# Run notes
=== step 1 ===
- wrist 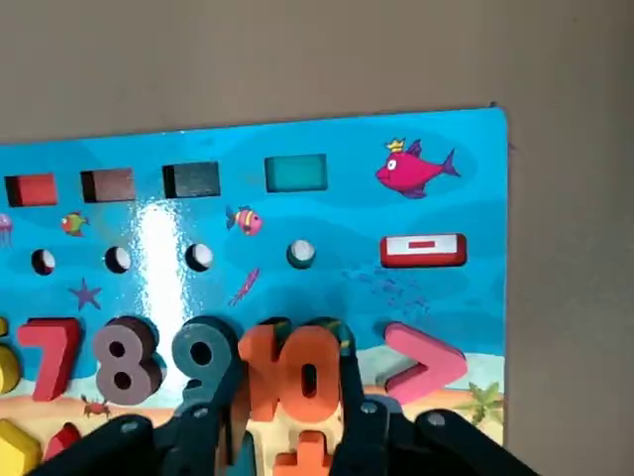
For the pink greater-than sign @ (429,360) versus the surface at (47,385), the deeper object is the surface at (47,385).
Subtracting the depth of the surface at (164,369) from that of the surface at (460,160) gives -3.1 centimetres.
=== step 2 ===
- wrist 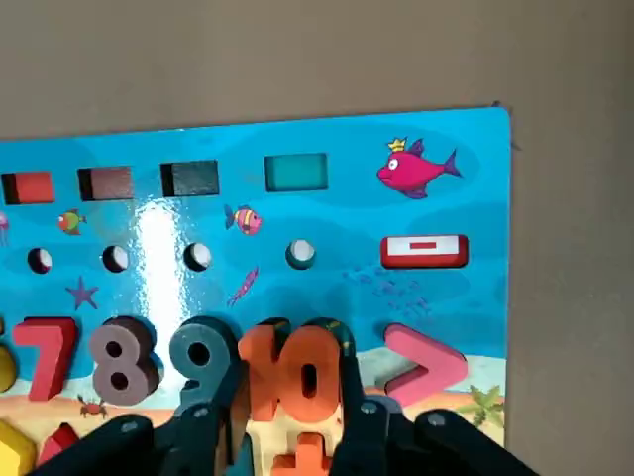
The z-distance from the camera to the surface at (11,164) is 17.0 centimetres.
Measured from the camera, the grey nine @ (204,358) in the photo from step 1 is 16.8 centimetres away.
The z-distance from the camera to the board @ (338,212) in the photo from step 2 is 15.2 centimetres.
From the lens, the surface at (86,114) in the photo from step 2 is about 16.6 centimetres away.
